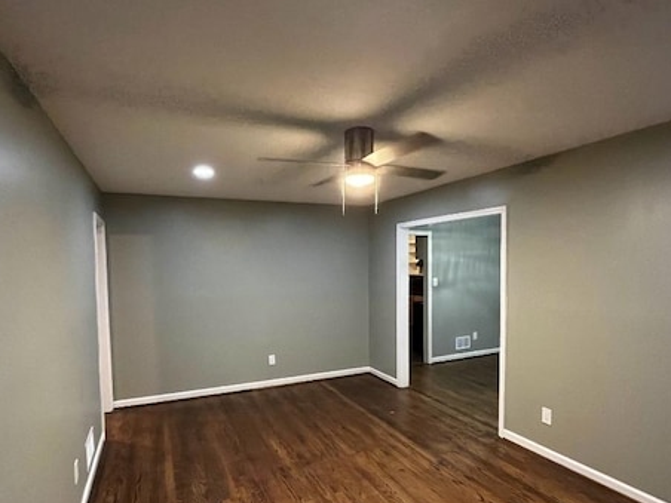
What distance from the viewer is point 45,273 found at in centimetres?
177

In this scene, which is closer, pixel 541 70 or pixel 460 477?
pixel 541 70

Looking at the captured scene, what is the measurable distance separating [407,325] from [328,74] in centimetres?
358

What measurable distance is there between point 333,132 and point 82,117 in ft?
4.35

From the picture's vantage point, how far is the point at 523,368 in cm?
323

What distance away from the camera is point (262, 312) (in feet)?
15.4

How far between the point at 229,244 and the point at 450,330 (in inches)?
139

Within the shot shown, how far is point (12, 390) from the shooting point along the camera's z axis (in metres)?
1.31

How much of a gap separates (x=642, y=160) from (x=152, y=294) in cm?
430

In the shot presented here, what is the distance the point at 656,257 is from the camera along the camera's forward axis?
242 cm

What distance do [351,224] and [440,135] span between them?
9.10 ft

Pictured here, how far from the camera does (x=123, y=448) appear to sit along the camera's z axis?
311cm

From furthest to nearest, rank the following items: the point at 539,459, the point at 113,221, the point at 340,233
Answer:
the point at 340,233, the point at 113,221, the point at 539,459

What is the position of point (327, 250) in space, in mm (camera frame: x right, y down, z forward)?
(-115, 3, 5076)

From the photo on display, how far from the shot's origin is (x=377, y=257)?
5141 mm

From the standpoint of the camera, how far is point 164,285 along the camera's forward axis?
13.9ft

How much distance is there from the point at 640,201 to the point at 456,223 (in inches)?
136

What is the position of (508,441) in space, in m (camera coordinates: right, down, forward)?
(1.45, 1.62, 3.28)

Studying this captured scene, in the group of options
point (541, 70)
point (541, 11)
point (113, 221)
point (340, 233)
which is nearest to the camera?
point (541, 11)

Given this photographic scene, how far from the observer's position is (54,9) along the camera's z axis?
1228 millimetres

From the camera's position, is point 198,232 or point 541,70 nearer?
point 541,70

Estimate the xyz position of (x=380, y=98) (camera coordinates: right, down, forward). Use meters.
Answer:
(0.21, -0.70, 1.92)
